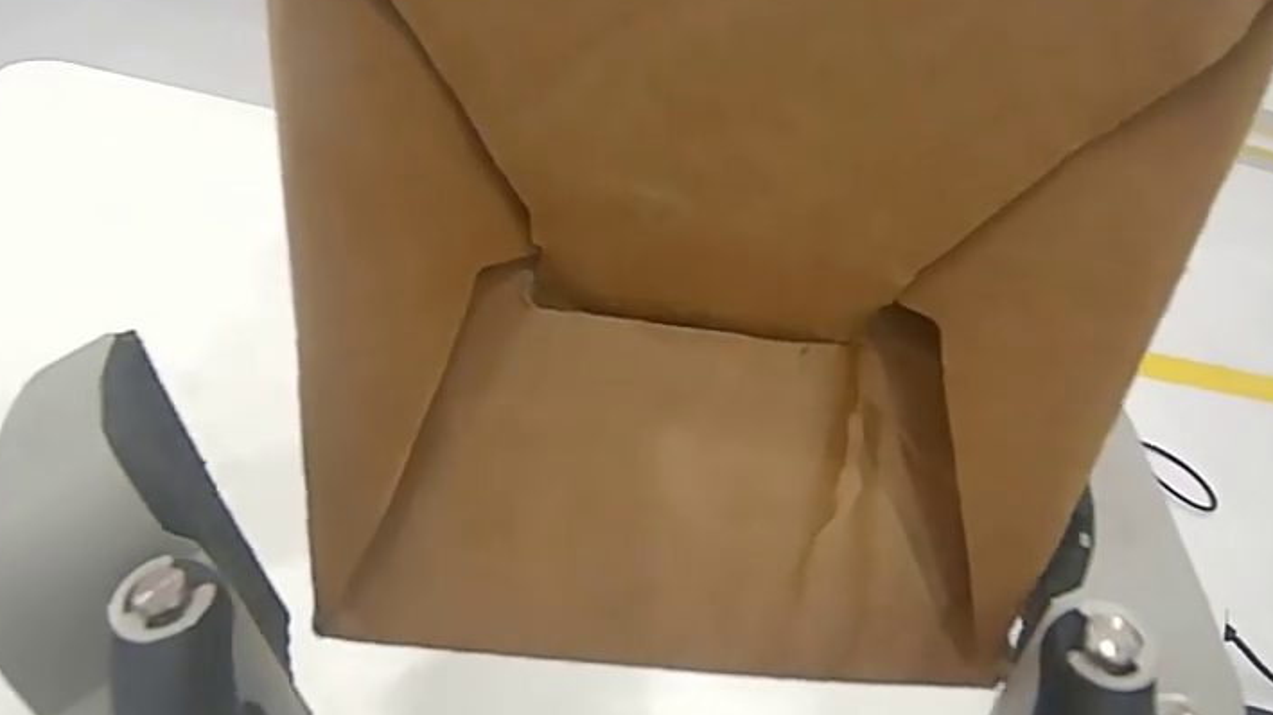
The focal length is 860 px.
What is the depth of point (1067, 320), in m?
0.085
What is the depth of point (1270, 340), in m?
2.071
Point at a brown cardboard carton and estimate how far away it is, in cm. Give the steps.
Pixel: (751, 171)
Endpoints: (284, 179), (1180, 267)
Size in pixels = √((1180 - 284)² + (267 - 179)²) = 900 px
True size ≈ 8.5 cm
Depth = focal length × true size / size in pixels = 860 × 8.5 / 900 = 8.1 cm
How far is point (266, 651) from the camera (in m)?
0.080
